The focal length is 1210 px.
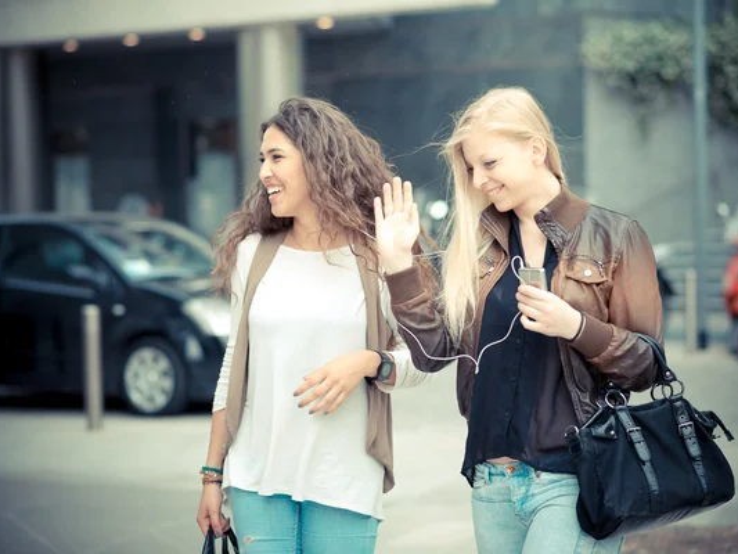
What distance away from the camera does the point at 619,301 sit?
2.80 metres

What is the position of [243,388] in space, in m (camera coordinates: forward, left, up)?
(3.19, 0.33, -0.29)

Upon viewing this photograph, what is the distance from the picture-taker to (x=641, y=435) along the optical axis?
269 centimetres

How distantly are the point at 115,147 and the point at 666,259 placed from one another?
10.2 meters

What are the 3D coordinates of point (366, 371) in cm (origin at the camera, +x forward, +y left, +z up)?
(308, 1, -24)

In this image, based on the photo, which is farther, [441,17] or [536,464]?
[441,17]

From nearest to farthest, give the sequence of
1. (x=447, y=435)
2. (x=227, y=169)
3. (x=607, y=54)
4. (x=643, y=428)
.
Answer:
(x=643, y=428), (x=447, y=435), (x=607, y=54), (x=227, y=169)

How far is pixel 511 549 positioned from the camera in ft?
9.66

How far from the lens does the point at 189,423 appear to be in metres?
9.21

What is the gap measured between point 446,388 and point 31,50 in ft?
36.5

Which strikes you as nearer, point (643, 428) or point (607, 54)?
point (643, 428)

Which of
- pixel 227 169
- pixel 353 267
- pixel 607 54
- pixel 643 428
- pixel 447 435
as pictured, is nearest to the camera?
pixel 643 428

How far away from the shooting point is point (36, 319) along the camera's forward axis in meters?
9.97

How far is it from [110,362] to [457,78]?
409 inches

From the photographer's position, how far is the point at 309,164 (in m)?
3.19

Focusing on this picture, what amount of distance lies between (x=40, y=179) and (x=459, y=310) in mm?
16925

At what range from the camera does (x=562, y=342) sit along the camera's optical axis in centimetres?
278

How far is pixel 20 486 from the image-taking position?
7.33 meters

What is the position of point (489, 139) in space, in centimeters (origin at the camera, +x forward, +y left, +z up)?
(285, -28, 32)

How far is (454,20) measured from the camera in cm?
1861

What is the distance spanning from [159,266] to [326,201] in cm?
691

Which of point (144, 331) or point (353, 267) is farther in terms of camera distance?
point (144, 331)

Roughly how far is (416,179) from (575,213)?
637 inches
